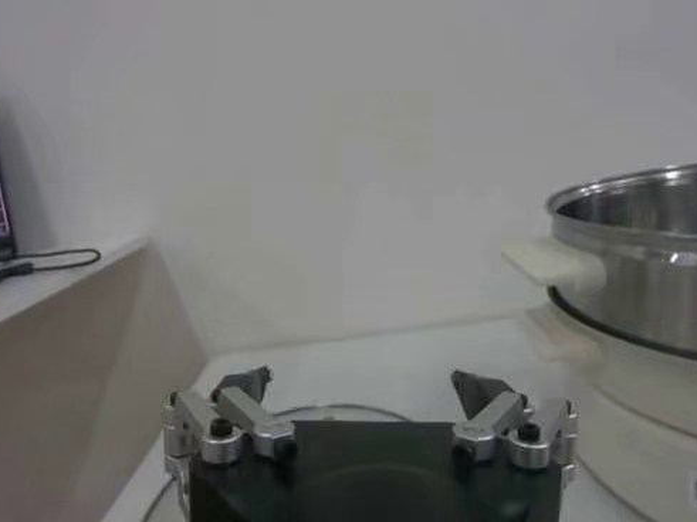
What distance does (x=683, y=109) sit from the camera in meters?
0.62

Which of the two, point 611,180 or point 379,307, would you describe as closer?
point 611,180

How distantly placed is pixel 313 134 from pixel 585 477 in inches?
19.92

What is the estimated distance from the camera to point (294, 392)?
594 mm

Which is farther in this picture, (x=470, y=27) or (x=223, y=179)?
(x=223, y=179)

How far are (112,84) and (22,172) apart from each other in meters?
0.20

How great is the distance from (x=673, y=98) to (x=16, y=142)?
913 millimetres

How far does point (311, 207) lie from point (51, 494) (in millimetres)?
724

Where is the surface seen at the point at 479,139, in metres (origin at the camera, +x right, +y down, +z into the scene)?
(0.179, -0.166, 0.641)

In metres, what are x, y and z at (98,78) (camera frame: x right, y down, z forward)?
(-0.347, -0.252, 0.640)

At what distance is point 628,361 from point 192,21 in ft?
2.07

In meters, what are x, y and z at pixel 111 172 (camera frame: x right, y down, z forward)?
(-0.345, -0.129, 0.673)

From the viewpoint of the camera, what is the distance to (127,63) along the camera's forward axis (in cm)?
63.4

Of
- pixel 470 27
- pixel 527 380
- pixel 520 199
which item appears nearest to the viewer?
pixel 527 380

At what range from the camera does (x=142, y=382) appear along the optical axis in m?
0.76

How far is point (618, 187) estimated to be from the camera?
0.46 m

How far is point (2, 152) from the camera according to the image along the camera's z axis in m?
0.67

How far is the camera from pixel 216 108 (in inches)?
25.39

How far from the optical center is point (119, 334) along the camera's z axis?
741mm

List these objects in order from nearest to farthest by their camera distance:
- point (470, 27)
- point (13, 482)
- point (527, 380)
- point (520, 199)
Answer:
point (527, 380) → point (470, 27) → point (520, 199) → point (13, 482)

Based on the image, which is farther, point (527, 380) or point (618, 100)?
point (618, 100)

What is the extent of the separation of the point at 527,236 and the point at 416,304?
18.7 centimetres

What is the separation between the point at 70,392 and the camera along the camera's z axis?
777 millimetres
